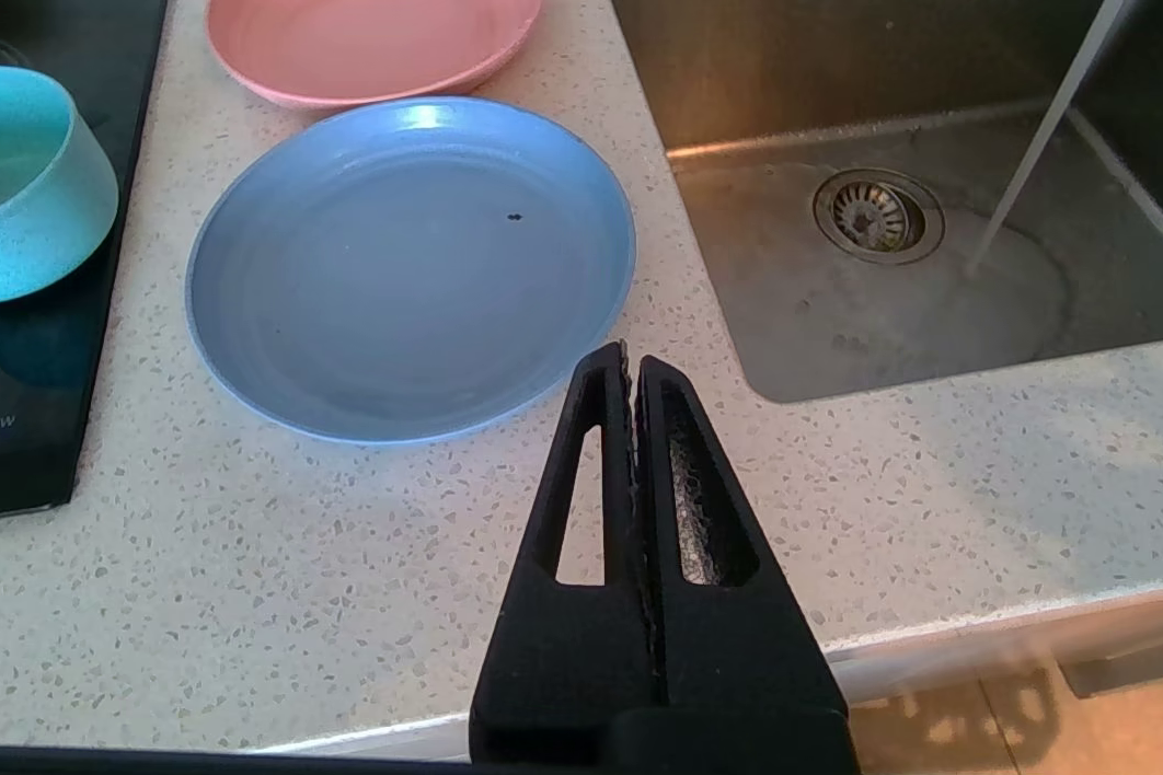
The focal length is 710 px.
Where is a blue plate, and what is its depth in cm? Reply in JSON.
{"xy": [405, 262], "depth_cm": 34.7}
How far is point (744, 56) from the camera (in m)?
0.617
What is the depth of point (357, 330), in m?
0.328
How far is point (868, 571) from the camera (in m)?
0.271
